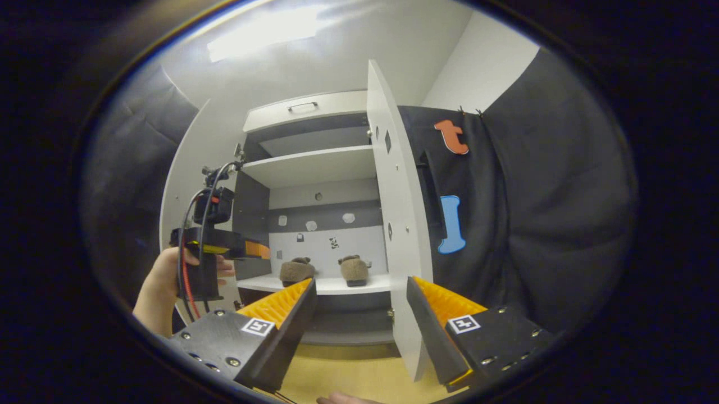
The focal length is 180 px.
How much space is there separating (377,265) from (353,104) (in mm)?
741

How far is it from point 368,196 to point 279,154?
512 millimetres

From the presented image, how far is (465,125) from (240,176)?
135.7cm

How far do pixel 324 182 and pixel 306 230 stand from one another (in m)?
0.258

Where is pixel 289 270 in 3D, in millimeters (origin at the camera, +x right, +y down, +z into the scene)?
(-216, 219, 486)

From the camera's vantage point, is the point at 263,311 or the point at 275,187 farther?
the point at 275,187

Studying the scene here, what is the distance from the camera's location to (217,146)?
0.406m

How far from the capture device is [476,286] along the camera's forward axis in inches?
30.38

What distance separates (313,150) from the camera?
832 mm

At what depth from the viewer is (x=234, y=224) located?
0.502 metres

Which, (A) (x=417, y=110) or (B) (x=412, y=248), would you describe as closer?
(B) (x=412, y=248)

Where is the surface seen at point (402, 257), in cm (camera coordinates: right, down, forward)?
(6.8, 9.3, 27.6)

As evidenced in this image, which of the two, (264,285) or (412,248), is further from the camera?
(264,285)

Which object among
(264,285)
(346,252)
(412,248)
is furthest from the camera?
(346,252)

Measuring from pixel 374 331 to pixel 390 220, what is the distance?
43.9cm

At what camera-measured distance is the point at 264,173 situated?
2.092 ft

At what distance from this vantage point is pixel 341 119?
62.1 centimetres

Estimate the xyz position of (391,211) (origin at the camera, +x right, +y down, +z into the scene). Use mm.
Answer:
(59, 10, 343)

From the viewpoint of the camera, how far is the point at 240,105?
19.67 inches

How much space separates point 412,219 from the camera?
0.709 ft

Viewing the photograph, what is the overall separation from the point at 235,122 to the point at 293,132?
0.851 ft

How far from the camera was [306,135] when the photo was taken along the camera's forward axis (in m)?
0.696

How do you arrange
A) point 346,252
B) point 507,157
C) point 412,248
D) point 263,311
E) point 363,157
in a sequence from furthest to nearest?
point 507,157 → point 346,252 → point 363,157 → point 412,248 → point 263,311
